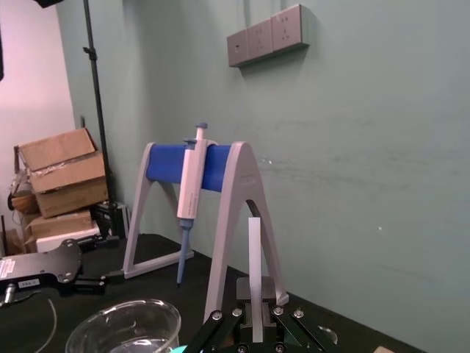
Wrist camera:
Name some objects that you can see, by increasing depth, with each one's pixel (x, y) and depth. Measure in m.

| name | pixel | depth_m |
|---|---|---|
| clear glass beaker | [147, 326] | 0.297 |
| pipette | [195, 151] | 0.426 |
| wall power socket | [290, 29] | 0.686 |
| white foam box | [44, 244] | 1.508 |
| cardboard box | [40, 227] | 1.554 |
| cardboard box | [66, 171] | 1.608 |

